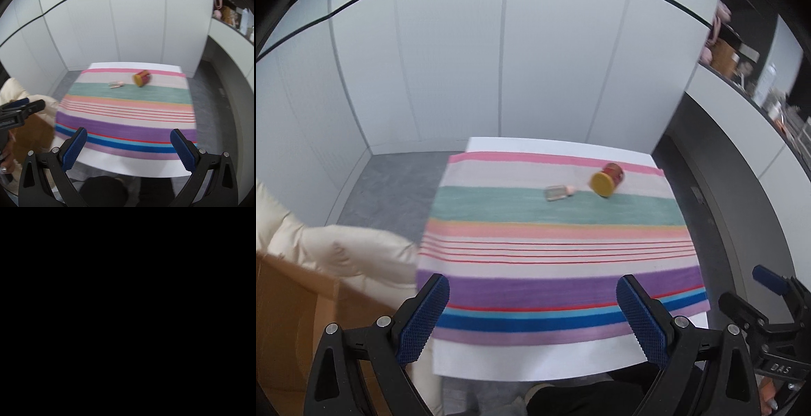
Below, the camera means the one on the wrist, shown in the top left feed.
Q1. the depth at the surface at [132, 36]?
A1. about 31.7 in

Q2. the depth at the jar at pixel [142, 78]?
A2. about 16.3 in

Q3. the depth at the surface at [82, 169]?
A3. about 25.7 in

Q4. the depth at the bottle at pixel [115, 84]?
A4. about 17.6 in

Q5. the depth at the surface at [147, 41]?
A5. about 32.6 in

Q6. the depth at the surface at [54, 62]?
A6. about 41.6 in

